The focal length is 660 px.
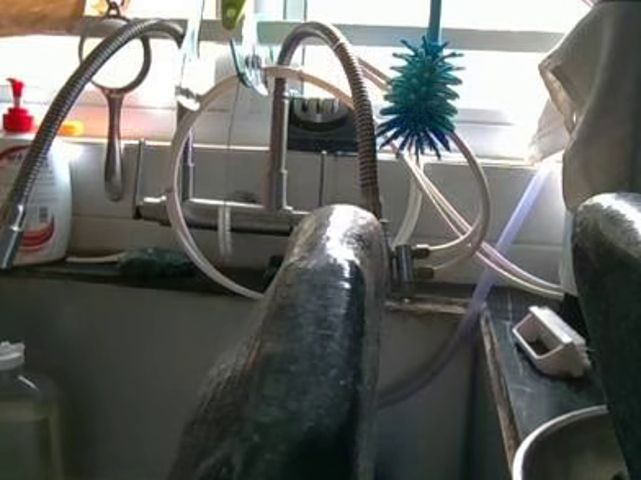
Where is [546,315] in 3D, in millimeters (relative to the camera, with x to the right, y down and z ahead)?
(161, 54, 458)

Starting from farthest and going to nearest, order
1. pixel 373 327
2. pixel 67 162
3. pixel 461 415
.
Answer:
1. pixel 67 162
2. pixel 461 415
3. pixel 373 327

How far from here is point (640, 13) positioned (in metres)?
0.447

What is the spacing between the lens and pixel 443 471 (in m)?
0.611

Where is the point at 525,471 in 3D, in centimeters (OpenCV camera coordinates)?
(7.7, 8.7, 24.3)

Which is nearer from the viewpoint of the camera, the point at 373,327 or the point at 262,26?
the point at 373,327

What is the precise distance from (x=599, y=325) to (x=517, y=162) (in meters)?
0.564

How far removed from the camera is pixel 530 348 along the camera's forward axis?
43.8 centimetres

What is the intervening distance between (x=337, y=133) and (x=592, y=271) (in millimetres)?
573

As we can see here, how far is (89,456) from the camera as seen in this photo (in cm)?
68.9

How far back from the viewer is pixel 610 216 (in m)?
0.085

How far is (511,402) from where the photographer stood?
1.211ft

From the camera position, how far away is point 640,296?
71 mm

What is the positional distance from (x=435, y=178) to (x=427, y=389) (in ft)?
0.655

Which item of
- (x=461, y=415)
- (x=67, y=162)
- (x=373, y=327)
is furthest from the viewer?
(x=67, y=162)

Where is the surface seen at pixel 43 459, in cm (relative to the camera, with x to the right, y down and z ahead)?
(-26.0, 20.6, 64.7)

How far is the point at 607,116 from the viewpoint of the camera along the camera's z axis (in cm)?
45.4

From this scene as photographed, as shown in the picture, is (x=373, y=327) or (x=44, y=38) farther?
(x=44, y=38)

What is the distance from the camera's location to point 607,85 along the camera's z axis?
0.453m

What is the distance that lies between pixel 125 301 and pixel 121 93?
0.214 m

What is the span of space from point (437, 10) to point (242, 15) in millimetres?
181

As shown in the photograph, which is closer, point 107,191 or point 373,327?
point 373,327

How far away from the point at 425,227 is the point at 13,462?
44.1 centimetres
